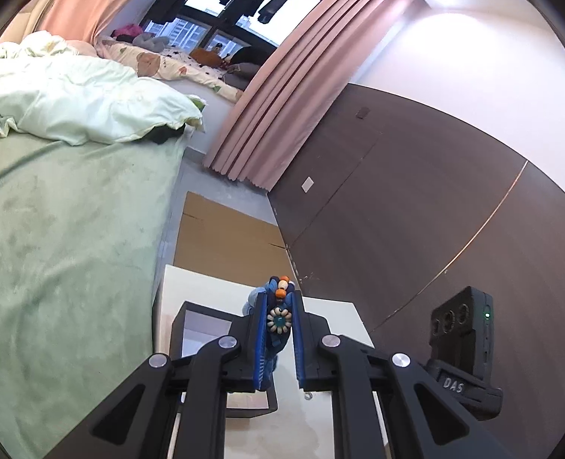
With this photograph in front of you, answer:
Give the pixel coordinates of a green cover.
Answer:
(62, 244)

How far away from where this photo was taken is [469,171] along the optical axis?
664 millimetres

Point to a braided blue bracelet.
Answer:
(278,308)

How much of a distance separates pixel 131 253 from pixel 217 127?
151.9 centimetres

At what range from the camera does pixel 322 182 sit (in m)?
1.420

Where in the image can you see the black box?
(178, 319)

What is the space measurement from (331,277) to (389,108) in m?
1.034

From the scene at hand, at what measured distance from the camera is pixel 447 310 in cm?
17.1

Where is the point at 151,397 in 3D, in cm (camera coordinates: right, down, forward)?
(-4.0, 5.0, 4.7)

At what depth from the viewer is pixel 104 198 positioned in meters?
0.324

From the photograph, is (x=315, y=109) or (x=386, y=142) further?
(x=315, y=109)

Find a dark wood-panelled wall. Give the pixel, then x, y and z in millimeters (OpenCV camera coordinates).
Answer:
(410, 214), at (535, -66, 854)

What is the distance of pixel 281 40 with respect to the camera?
6.262ft

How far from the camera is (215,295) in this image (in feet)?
1.101

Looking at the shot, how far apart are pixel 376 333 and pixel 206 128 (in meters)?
1.676

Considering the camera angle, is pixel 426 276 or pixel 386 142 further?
pixel 386 142

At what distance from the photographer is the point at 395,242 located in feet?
2.886

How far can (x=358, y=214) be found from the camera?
3.605 ft

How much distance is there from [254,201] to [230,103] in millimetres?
784

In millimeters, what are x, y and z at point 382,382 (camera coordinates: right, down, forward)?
(36, 54, 64)

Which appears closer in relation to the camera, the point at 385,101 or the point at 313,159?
the point at 385,101

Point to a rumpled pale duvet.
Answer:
(73,106)
